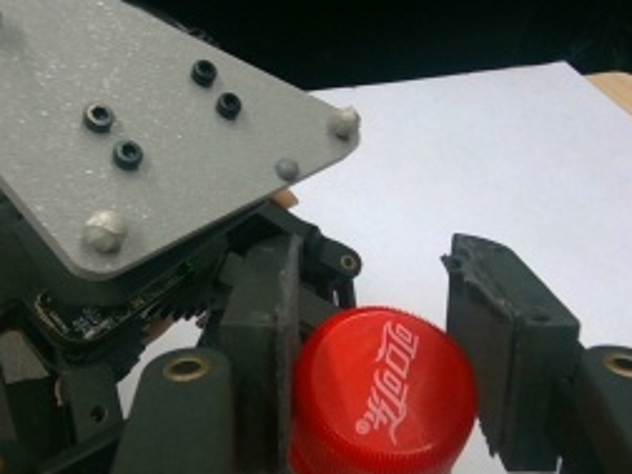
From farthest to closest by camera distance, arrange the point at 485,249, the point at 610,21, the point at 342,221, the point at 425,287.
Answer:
the point at 610,21 > the point at 342,221 > the point at 425,287 > the point at 485,249

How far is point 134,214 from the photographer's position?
0.10m

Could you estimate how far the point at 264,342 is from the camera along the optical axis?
7.3cm

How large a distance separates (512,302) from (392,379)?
0.02 m

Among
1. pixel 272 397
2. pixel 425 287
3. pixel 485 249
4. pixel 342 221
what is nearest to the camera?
pixel 272 397

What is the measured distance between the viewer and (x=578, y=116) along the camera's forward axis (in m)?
0.50

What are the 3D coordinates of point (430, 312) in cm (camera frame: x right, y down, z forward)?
(7.1, 4.7, 33.6)

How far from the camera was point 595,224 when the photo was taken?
396 millimetres

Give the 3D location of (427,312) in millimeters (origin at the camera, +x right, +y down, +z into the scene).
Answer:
(69, 47, 336)

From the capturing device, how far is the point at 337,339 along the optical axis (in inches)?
3.51

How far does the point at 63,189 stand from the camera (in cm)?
9.5

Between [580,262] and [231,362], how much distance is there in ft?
1.16

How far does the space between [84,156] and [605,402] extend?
0.09 metres

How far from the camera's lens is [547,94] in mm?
527

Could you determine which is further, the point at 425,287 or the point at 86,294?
the point at 425,287

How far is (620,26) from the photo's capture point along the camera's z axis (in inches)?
55.58

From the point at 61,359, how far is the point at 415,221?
0.29m

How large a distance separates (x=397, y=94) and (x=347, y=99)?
0.05 meters

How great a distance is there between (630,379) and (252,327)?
0.05 meters

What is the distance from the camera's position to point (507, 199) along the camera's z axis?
0.41 m

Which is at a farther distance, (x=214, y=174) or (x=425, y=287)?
(x=425, y=287)

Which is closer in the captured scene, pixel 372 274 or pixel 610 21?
pixel 372 274

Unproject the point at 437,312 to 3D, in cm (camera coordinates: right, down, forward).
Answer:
(7.6, 4.7, 33.6)
